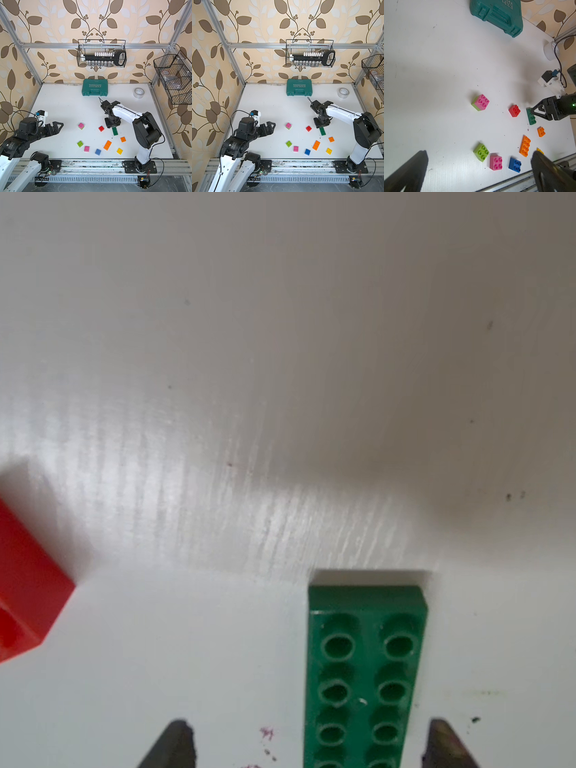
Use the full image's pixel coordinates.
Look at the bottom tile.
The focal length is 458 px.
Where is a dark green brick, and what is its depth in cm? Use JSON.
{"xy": [364, 678], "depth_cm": 12.9}
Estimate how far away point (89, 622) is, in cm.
13.2
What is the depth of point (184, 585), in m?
0.13
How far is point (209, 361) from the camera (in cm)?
10.3
